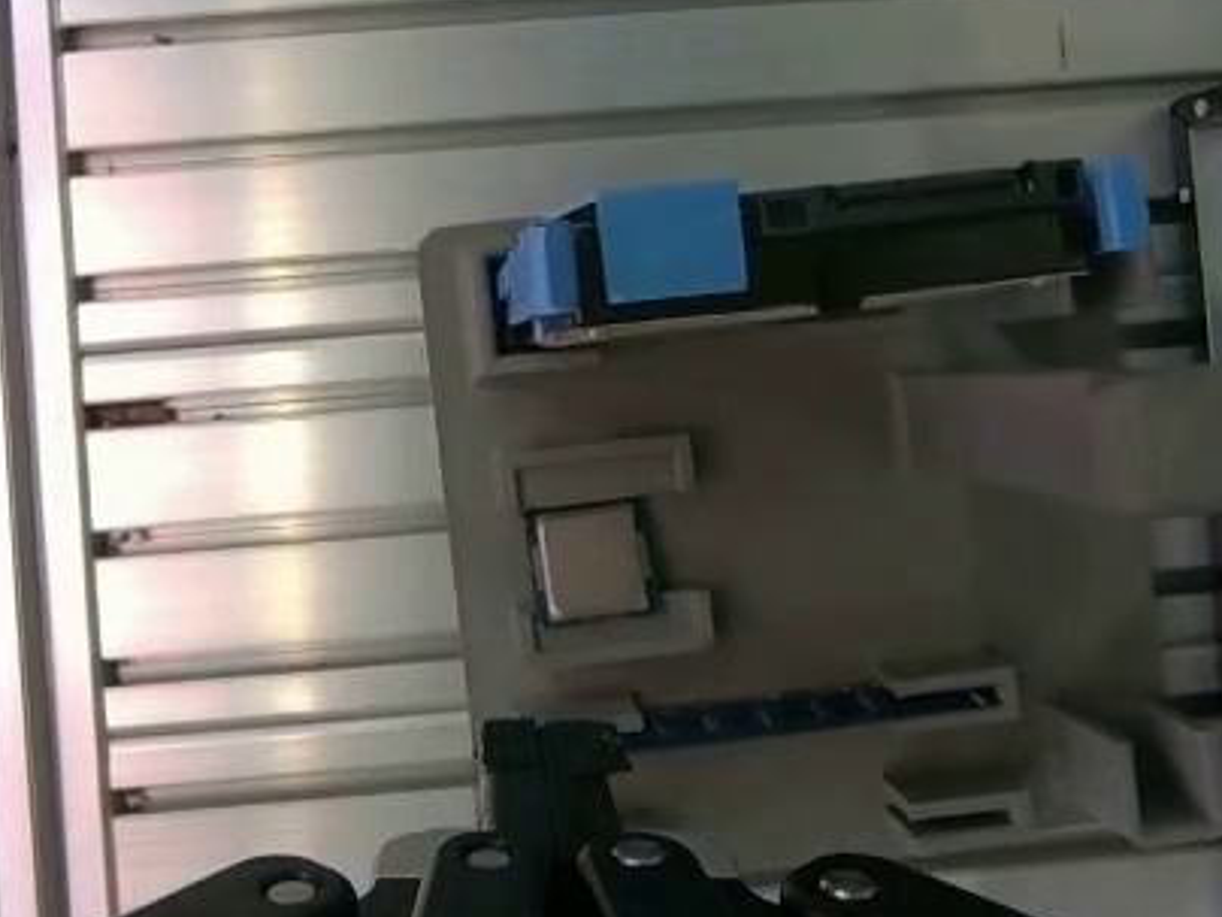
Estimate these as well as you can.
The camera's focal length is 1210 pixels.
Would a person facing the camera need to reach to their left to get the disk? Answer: Yes
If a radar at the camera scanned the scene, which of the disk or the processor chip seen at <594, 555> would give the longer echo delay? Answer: The processor chip
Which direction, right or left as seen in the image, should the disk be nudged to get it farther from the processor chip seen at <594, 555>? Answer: Right
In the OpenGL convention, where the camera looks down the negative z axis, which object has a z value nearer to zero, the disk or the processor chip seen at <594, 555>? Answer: The disk
